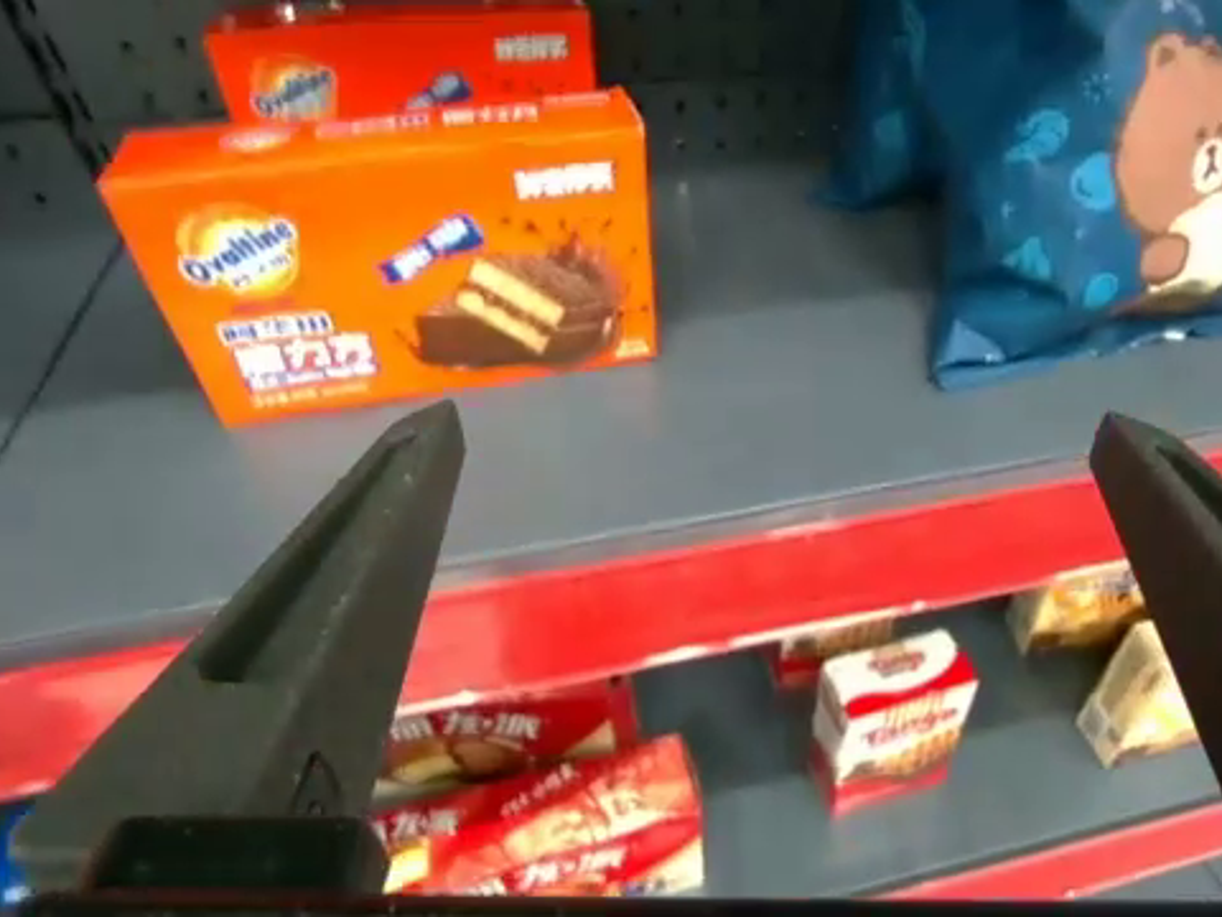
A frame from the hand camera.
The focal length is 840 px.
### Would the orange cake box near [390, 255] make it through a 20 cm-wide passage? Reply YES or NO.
YES.

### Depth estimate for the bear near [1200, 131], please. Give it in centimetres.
Maybe 32.4 cm.

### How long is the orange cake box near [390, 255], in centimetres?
Approximately 17.9 cm.

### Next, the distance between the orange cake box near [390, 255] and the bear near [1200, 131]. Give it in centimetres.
Approximately 31.3 cm.

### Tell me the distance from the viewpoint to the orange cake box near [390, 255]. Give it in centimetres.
Roughly 30.9 cm from the viewpoint.

